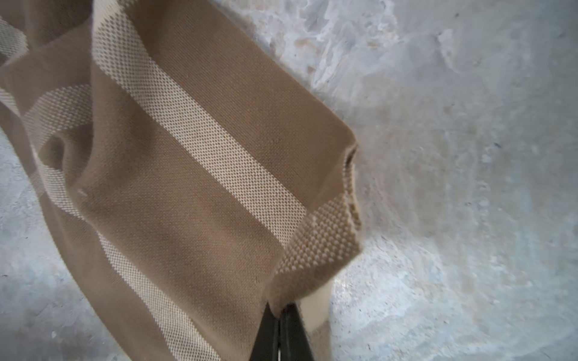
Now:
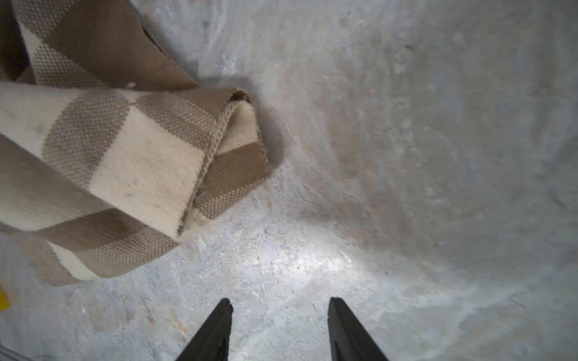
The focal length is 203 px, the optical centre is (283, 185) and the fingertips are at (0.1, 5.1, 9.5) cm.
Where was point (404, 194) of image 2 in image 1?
[472, 258]
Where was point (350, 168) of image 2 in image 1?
[429, 229]
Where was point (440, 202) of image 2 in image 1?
[500, 269]
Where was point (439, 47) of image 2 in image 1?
[520, 151]
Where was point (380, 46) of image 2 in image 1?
[474, 137]
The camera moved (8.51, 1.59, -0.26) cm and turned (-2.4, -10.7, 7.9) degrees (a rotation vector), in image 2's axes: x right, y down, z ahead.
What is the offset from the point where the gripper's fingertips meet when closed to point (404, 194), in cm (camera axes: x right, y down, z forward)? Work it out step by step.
Match in image 1: (472, 258)
Lens distortion: small
Without the rotation = (472, 258) rotated by (2.4, 10.7, -7.9) degrees = (566, 229)
Shift in x = 566 - 404 = 162 px
Pixels from centre = 566 - 283 = 283 px
Depth = (focal length × move right - pixels from centre × move ahead) / shift = (203 × 8.51 - 283 × (-0.26)) / 162 = (1727.53 - (-73.58)) / 162 = 1801.11 / 162 = 11.1 cm
Right of the camera = (x - centre x) × depth / focal length = (404 - 283) × 11.1 / 203 = 6.6 cm
Down from the camera = (y - centre y) × depth / focal length = (194 - 185) × 11.1 / 203 = 0.5 cm
Offset = (right, down, depth) - fingertips = (6.6, 0.5, 11.1) - (0.1, 5.1, 9.5) = (6.5, -4.6, 1.6) cm
If I closed now, would that point be between the fingertips? no
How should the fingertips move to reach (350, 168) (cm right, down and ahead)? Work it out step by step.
Match in image 1: (429, 229)
Lens distortion: small
Without the rotation = (429, 229) rotated by (2.4, 10.7, -7.9) degrees = (500, 200)
Shift in x = 500 - 350 = 150 px
Pixels from centre = 500 - 283 = 217 px
Depth = (focal length × move right - pixels from centre × move ahead) / shift = (203 × 8.51 - 217 × (-0.26)) / 150 = (1727.53 - (-56.42)) / 150 = 1783.95 / 150 = 11.9 cm
Right of the camera = (x - centre x) × depth / focal length = (350 - 283) × 11.9 / 203 = 3.9 cm
Down from the camera = (y - centre y) × depth / focal length = (168 - 185) × 11.9 / 203 = -1.0 cm
Offset = (right, down, depth) - fingertips = (3.9, -1.0, 11.9) - (0.1, 5.1, 9.5) = (3.8, -6.1, 2.4) cm
If I closed now, would that point be between the fingertips? no
